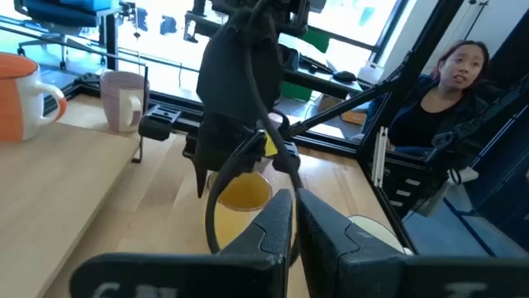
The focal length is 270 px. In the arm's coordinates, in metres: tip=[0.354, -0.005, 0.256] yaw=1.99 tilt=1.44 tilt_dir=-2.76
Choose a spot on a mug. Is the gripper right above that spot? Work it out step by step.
Mug: pixel (22, 88)
Spot straight below the gripper: below the picture
Offset right in the picture ≈ -0.306 m
Offset up in the picture ≈ 0.251 m
Picture right, in the arm's axes = (cos(yaw), sin(yaw)) = (cos(1.99), sin(1.99)) = (-0.407, 0.913)
Picture up, in the arm's axes = (-sin(yaw), cos(yaw)) = (-0.913, -0.407)
Move = offset right × picture right + offset up × picture up = -0.306 × (-0.407, 0.913) + 0.251 × (-0.913, -0.407) = (-0.105, -0.382) m
Target = tip + move = (0.354, -0.005) + (-0.105, -0.382) = (0.249, -0.387) m
Length of the move = √((-0.105)² + (-0.382)²) = 0.396 m
Lined up (within 0.02 m)? 0.396 ≥ 0.02, so no
